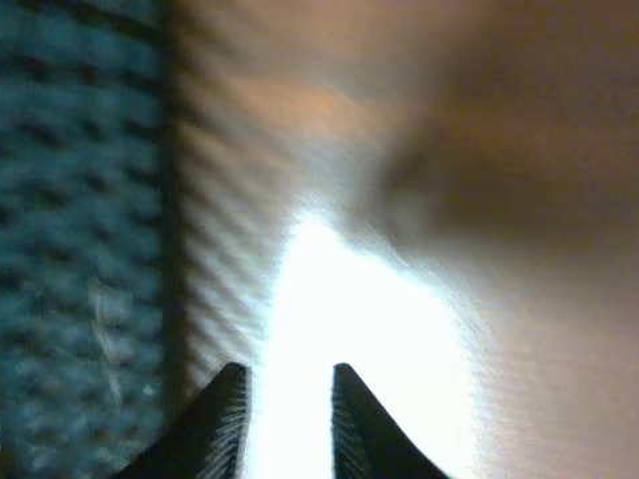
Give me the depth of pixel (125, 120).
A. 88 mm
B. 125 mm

B.

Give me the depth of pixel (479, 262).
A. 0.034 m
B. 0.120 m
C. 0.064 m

B.

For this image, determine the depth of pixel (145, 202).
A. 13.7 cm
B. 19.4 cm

A.

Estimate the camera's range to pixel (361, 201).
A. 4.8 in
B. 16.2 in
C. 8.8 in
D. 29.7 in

A.

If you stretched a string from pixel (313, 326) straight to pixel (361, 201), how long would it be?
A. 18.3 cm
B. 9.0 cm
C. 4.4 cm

C.

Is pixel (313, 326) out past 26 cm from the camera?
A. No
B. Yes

A.

